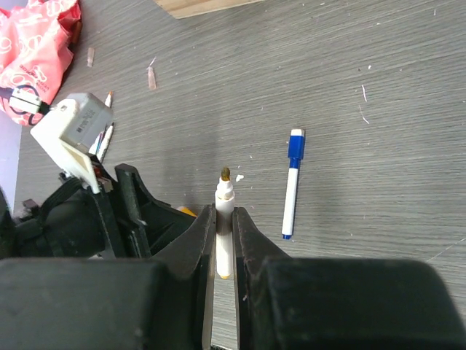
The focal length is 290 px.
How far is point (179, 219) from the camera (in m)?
0.290
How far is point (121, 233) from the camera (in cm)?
24.1
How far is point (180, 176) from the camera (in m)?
0.378
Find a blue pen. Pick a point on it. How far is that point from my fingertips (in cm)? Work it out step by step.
Where the fingertips would meet: pixel (224, 212), depth: about 14.9 cm
Blue pen: pixel (296, 138), depth: about 28.4 cm
Forward = object depth - fingertip depth = 28.4 - 14.9 = 13.5 cm
Right of the fingertips: about 6.9 cm
Down from the fingertips: about -5.7 cm
Distance = sqrt(forward^2 + right^2 + down^2) = sqrt(13.5^2 + 6.9^2 + (-5.7)^2) = 16.2 cm
